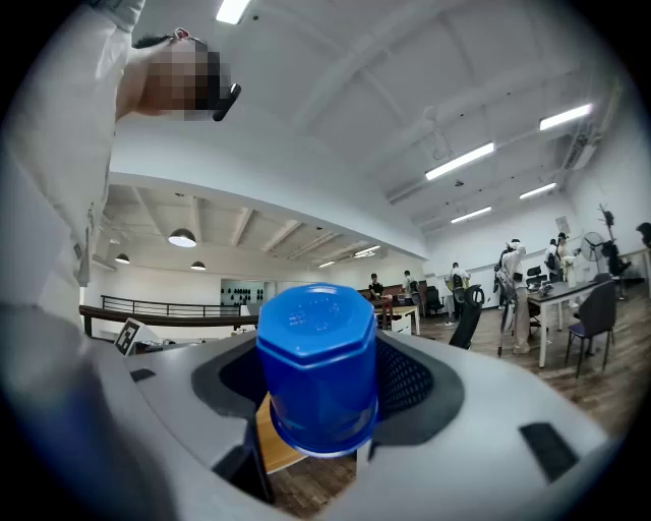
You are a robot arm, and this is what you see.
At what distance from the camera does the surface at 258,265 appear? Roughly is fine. 703cm.
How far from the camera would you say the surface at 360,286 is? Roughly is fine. 666cm.
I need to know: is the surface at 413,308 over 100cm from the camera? Yes.
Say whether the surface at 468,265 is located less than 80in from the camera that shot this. No.
